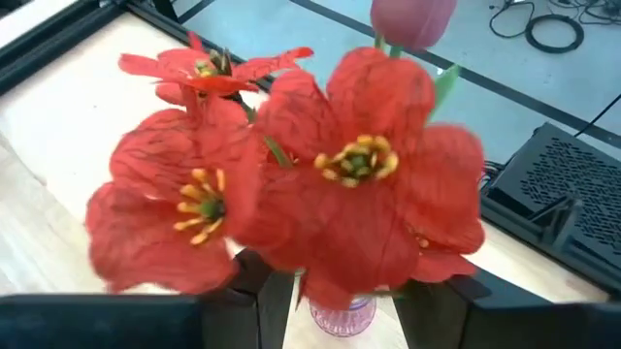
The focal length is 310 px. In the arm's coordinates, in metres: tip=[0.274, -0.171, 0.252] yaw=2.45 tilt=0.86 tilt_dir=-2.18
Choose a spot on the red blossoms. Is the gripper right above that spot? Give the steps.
Red blossoms: pixel (320, 184)
Spot straight below the gripper: (342, 229)
Error right in the image ≈ -0.005 m
Error up in the image ≈ -0.005 m (as if seen from straight overhead; perspective puts the point's pixel above the landing spot)
Image right, in the arm's axes = (cos(yaw), sin(yaw)) = (cos(2.45), sin(2.45)) = (-0.770, 0.638)
Image up, in the arm's axes = (-sin(yaw), cos(yaw)) = (-0.638, -0.770)
Move = error right × image right + error up × image up = -0.005 × (-0.770, 0.638) + (-0.005) × (-0.638, -0.770) = (0.007, 0.001) m
Target = tip + move = (0.274, -0.171) + (0.007, 0.001) = (0.281, -0.170) m
Length of the move = √(0.007² + 0.001²) = 0.007 m
Lined up (within 0.02 m)? 0.007 < 0.02, so yes
